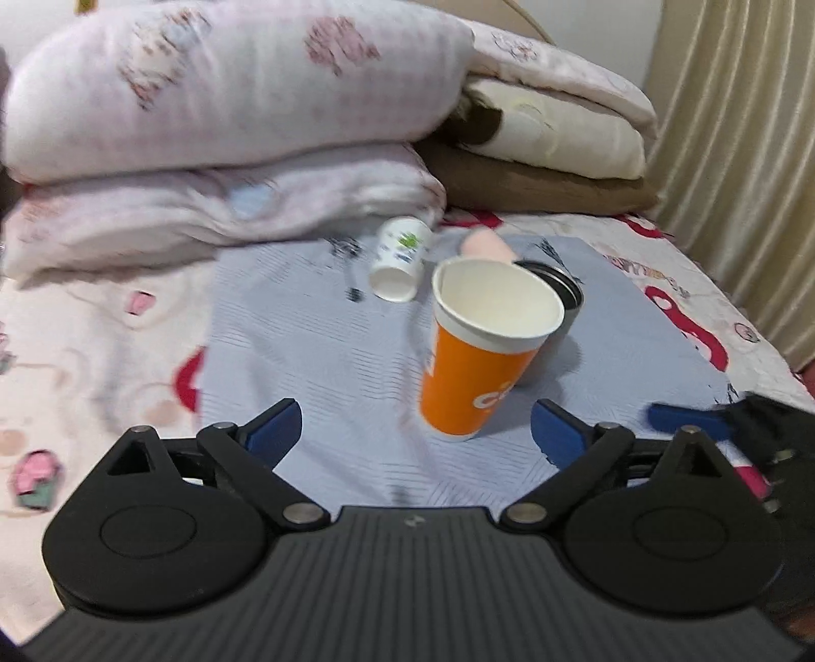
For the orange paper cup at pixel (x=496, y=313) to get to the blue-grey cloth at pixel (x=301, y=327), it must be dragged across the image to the left.
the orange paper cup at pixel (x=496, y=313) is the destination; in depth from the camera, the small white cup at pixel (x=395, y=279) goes closer
